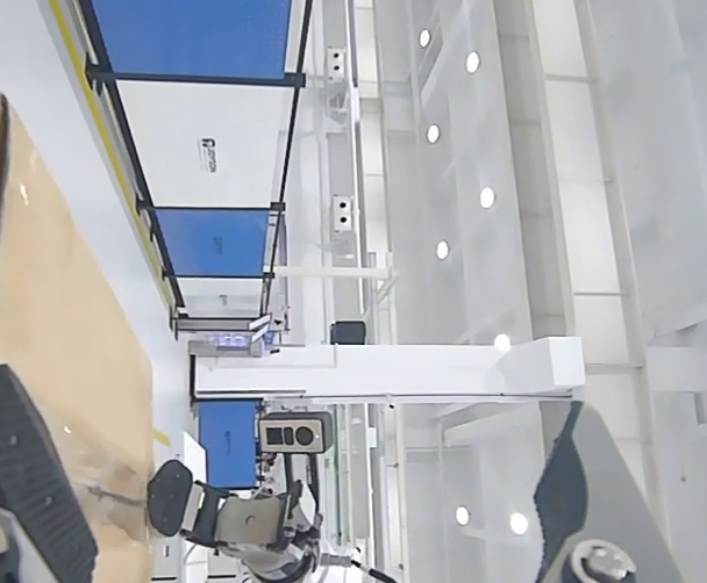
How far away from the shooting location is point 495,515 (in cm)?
656.9

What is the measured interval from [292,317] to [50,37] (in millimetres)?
5030

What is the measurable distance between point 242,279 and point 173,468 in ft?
16.897

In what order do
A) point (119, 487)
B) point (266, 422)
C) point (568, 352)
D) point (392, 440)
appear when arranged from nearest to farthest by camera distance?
1. point (119, 487)
2. point (266, 422)
3. point (568, 352)
4. point (392, 440)

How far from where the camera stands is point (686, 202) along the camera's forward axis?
5249 millimetres

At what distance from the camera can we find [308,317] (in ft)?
23.633

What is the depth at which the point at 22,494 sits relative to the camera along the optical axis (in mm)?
83

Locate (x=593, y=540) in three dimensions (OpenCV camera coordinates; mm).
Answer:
(37, 38, 84)

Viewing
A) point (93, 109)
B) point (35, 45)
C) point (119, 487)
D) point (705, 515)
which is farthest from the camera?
point (705, 515)

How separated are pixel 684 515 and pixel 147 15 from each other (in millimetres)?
5446

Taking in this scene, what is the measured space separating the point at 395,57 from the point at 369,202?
1993 millimetres

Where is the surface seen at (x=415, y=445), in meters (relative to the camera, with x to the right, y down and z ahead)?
(0.868, 2.094, 7.485)

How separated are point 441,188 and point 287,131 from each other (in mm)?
4363

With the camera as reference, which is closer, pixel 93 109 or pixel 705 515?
pixel 93 109

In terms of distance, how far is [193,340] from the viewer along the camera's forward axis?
6.342 meters

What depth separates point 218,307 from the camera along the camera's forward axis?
607.8 centimetres

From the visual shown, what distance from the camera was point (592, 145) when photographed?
6.216 m

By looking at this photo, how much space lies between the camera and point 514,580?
20.084 feet

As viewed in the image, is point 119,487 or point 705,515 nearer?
point 119,487

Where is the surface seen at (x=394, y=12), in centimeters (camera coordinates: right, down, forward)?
(52.7, -373.6, 814.4)

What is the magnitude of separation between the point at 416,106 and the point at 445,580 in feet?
20.673

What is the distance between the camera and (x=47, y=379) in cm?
20.1
